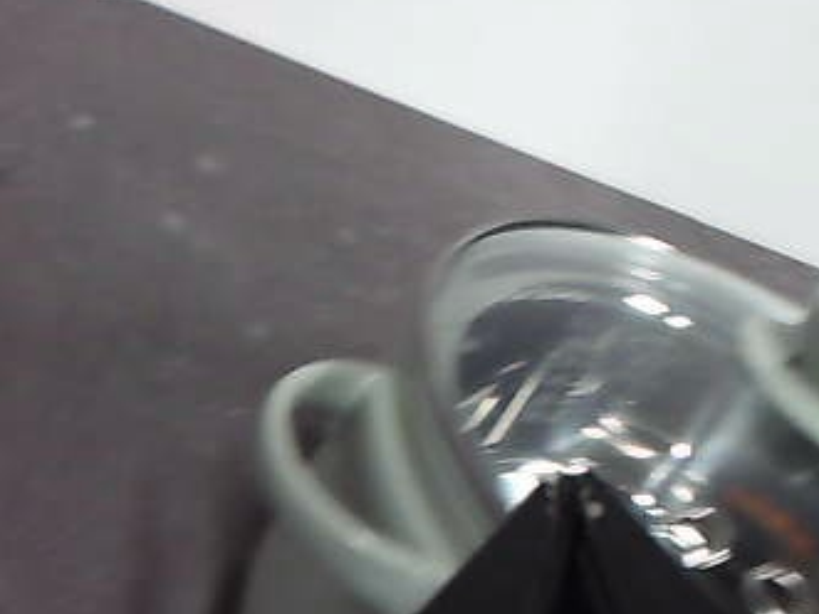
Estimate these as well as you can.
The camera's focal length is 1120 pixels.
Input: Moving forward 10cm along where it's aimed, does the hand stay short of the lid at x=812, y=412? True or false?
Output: True.
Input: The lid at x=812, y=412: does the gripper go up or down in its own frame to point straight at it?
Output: Shift down.
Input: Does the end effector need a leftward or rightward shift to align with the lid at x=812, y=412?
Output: My answer: right.
